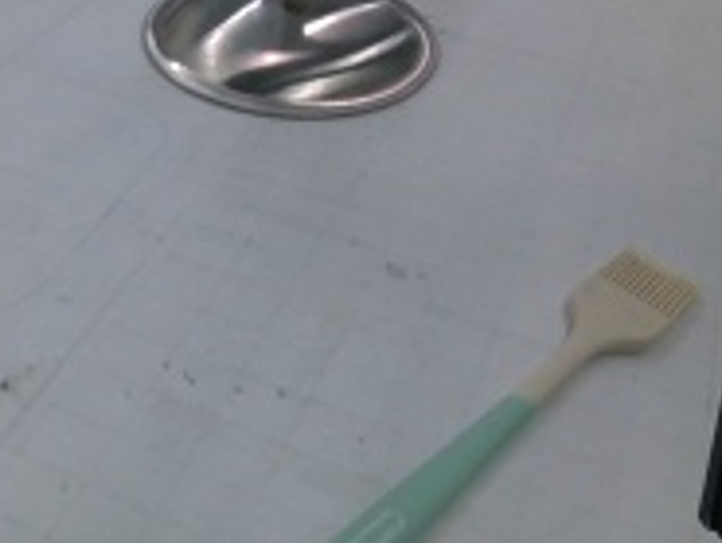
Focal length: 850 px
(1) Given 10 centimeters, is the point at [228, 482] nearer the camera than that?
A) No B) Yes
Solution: A
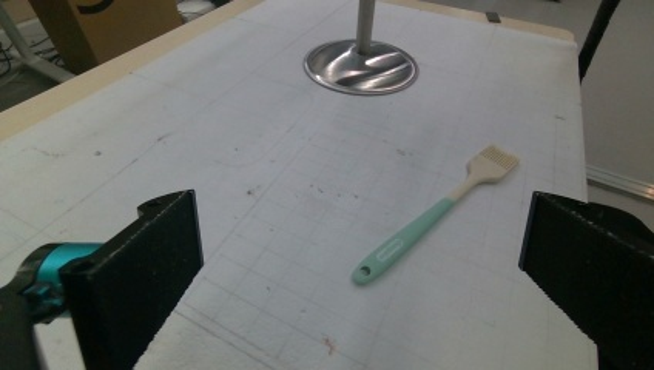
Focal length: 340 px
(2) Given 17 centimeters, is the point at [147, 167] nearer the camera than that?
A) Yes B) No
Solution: B
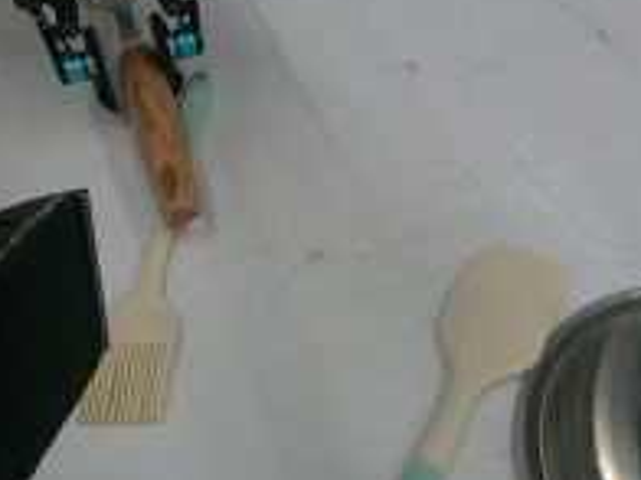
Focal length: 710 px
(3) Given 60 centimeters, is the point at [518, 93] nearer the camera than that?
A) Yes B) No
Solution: A
